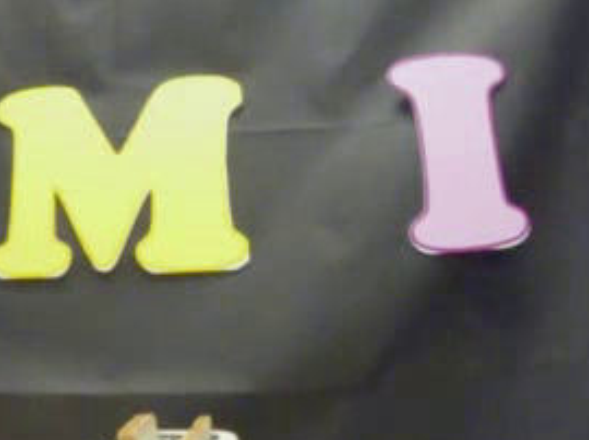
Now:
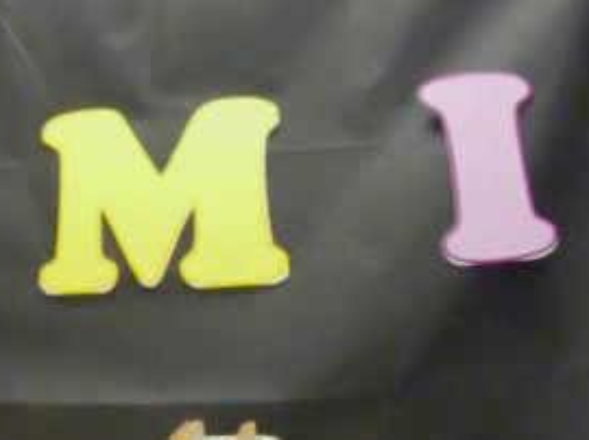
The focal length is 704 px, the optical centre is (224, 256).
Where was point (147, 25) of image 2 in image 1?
[107, 0]
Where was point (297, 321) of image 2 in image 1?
[256, 309]
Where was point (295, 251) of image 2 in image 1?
[255, 236]
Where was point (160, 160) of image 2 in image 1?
[117, 139]
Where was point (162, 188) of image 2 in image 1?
[119, 169]
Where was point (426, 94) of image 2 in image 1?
[396, 76]
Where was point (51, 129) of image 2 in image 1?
[5, 107]
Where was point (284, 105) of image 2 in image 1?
[248, 85]
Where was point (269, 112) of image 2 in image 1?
[232, 91]
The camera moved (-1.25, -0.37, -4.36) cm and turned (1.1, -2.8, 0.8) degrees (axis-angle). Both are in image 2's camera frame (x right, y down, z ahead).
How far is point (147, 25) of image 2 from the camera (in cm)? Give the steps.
In image 1: (107, 0)
Lens distortion: too large to triangulate
Estimated depth ≈ 106.7 cm
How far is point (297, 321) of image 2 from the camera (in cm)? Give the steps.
In image 1: (256, 309)
Lens distortion: too large to triangulate
Estimated depth ≈ 96.5 cm
